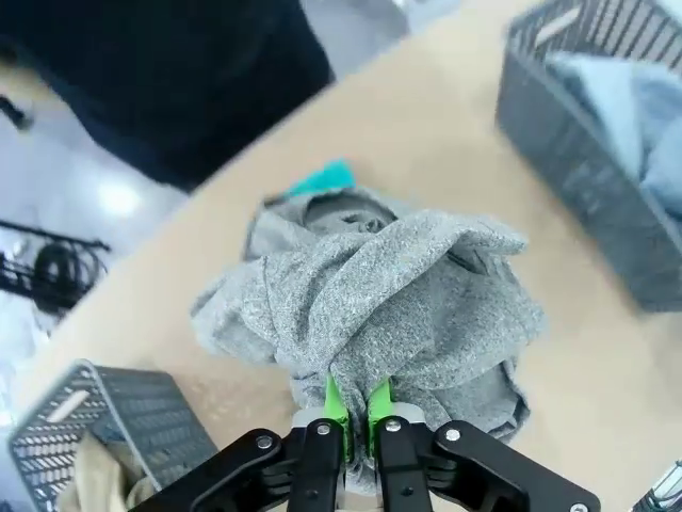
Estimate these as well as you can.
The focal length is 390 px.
(1) How far away does the spot at 197,83 sit from the point where this was shot? Roughly is fine. Spell it out.
Solution: Thirty-nine centimetres.
(2) Depth of the spot at 305,451 from the viewer? Roughly is fine. Spell it out.
Solution: Nine centimetres.
(3) If I drew a straight line from the spot at 197,83 to the spot at 305,451, how long would it be? Roughly is fine. Spell it out.
Solution: Forty-one centimetres.
(4) From this vantage point, how far off is the spot at 548,233? Roughly is fine. Spell it out.
Solution: Thirty-four centimetres.
(5) Estimate how far the spot at 90,433 lies from the spot at 548,233 in the physical scene. Roughly is fine. Spell it out.
Solution: Fifty-four centimetres.
(6) Estimate depth: the spot at 594,373. Roughly is fine. Spell it out.
Solution: Thirty-one centimetres.
(7) Tell me the distance from the camera to the spot at 258,403. Roughly is fine. Spell it out.
Solution: Thirty-seven centimetres.
